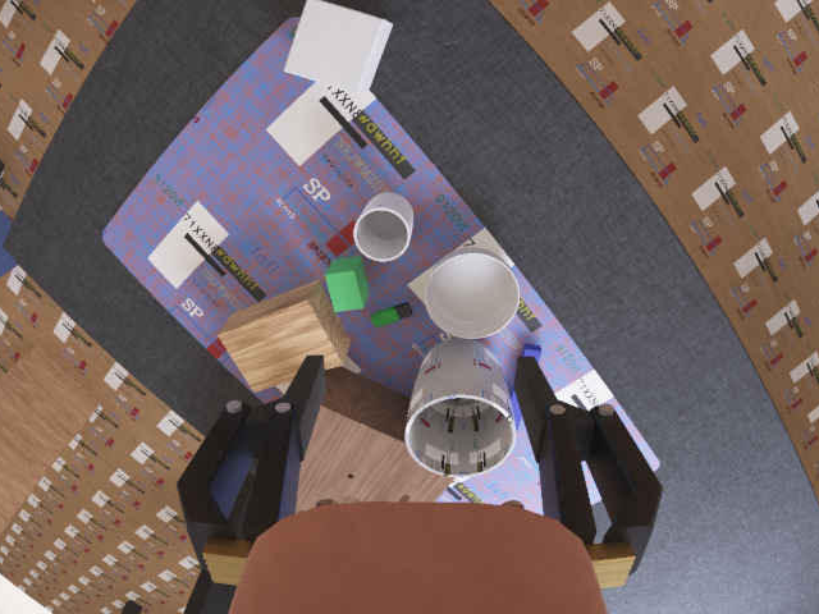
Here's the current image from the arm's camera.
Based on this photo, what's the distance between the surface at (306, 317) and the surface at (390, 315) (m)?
Around 0.08 m.
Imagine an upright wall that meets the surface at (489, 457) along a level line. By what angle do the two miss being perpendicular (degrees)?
Around 89°.
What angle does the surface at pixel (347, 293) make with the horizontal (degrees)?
Around 0°.
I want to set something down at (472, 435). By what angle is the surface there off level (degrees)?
Around 86°.
